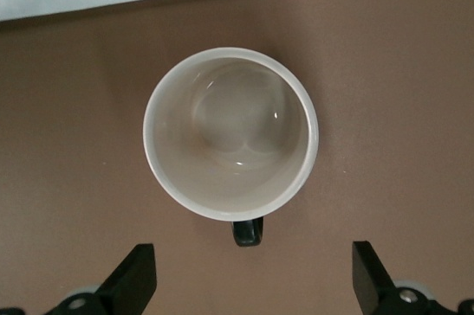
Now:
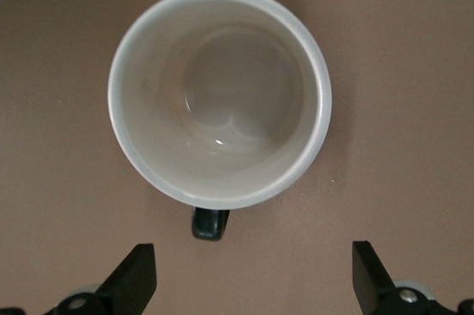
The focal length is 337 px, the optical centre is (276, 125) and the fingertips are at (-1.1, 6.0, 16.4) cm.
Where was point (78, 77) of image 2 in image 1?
[114, 141]
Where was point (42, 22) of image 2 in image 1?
[75, 104]
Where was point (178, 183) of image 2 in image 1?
[215, 206]
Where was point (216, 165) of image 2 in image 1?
[241, 183]
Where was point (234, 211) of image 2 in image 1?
[266, 217]
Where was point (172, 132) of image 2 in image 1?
[200, 166]
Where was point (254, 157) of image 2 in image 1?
[271, 169]
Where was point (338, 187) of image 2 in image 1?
[350, 176]
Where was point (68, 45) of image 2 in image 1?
[100, 117]
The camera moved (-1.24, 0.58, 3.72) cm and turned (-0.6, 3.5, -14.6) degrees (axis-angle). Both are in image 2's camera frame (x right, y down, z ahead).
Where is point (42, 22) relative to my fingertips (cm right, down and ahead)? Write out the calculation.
In image 1: (75, 104)
Lens distortion: small
Without the rotation = (75, 104) rotated by (0.6, -3.5, 14.6) degrees = (59, 45)
Parallax in y = 45 - 22 = 23 px
Pixels from centre = 45 - 125 = -80 px
Depth = (focal length · move down - pixels from centre · move ahead) / parallax = (337 · 0.58 - (-80) · 3.72) / 23 = (195.46 - (-297.6)) / 23 = 493.06 / 23 = 21.4 cm
Right of the camera ≈ -15.1 cm
Down from the camera ≈ -6.7 cm
From the fingertips = (right, down, depth) - fingertips = (-15.1, -6.7, 21.4) - (-1.1, 6.0, 16.4) = (-14.0, -12.7, 5.0) cm
Between the fingers? no
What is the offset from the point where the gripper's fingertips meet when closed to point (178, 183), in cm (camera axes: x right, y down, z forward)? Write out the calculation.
In image 1: (215, 206)
Lens distortion: small
Without the rotation = (215, 206) rotated by (0.6, -3.5, 14.6) degrees = (175, 183)
Parallax in x = 175 - 178 = -3 px, too small to triangulate
Depth by eye ≈ 14.9 cm
Right of the camera = (x - centre x) · depth / focal length = (178 - 276) · 14.9 / 337 = -4.3 cm
Down from the camera = (y - centre y) · depth / focal length = (183 - 125) · 14.9 / 337 = 2.6 cm
From the fingertips = (right, down, depth) - fingertips = (-4.3, 2.6, 14.9) - (-1.1, 6.0, 16.4) = (-3.2, -3.4, -1.5) cm
Between the fingers? no
